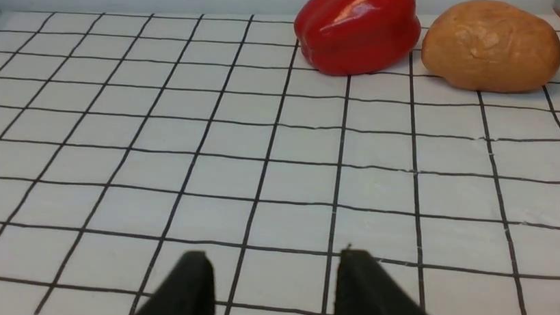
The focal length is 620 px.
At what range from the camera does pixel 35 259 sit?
0.326m

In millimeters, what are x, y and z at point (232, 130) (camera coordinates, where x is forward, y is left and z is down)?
(414, 32, -18)

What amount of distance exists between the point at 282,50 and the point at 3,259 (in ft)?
0.886

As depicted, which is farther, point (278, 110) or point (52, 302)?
point (278, 110)

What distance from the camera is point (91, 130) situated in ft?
1.369

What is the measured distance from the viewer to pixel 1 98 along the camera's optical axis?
1.474ft

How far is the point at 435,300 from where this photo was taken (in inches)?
11.90

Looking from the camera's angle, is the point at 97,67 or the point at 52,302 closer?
the point at 52,302

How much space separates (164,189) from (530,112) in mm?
250

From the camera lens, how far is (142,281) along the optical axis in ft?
1.028

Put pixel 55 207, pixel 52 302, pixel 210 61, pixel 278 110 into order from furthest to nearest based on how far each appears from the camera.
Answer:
pixel 210 61 > pixel 278 110 > pixel 55 207 > pixel 52 302

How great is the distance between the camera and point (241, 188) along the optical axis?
1.206 feet

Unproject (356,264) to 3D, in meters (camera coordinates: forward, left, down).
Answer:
(0.107, -0.013, 0.018)

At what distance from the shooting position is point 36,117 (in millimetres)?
430

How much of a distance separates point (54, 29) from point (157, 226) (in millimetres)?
277

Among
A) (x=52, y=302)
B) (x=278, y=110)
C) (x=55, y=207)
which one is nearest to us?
(x=52, y=302)

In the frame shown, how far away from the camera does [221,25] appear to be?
53.8 centimetres

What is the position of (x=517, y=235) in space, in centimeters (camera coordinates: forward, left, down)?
(33.6, -12.7, 4.1)

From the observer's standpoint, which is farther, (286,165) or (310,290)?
(286,165)

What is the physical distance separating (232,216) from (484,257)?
136 mm

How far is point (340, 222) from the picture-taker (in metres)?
0.345

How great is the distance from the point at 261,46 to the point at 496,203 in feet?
0.779
